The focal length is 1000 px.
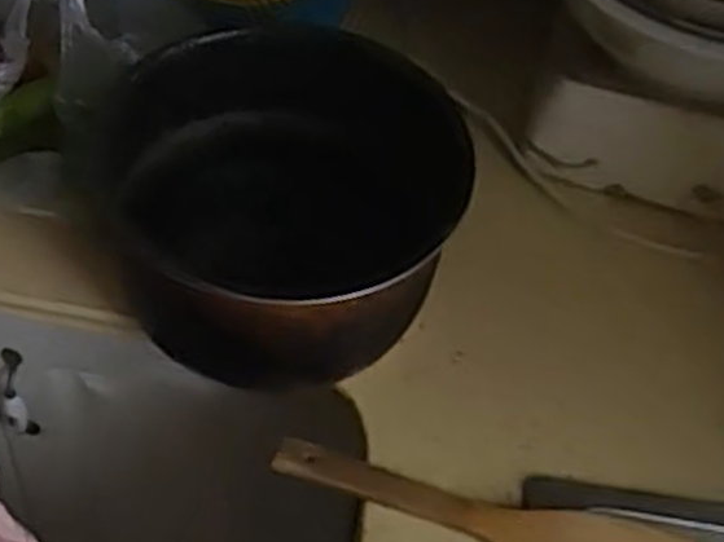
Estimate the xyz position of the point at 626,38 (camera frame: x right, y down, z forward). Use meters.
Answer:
(0.158, -0.144, 0.635)

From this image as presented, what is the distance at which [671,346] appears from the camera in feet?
2.306

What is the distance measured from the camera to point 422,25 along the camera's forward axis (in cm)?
89.1

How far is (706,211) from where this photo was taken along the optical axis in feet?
2.480

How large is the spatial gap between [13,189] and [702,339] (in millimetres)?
464

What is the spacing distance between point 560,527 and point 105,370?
0.395m

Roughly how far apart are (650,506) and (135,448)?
407 millimetres

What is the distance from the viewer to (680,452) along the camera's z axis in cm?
65.4

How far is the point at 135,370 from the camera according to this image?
32.33 inches

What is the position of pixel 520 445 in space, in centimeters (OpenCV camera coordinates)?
(9.3, 10.5, 65.3)

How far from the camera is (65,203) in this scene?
64.0cm

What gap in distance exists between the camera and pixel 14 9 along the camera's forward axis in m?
0.670

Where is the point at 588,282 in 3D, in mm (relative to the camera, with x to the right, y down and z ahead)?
(153, 5, 736)

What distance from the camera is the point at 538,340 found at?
70.5 cm

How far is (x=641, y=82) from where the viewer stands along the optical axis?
681 millimetres
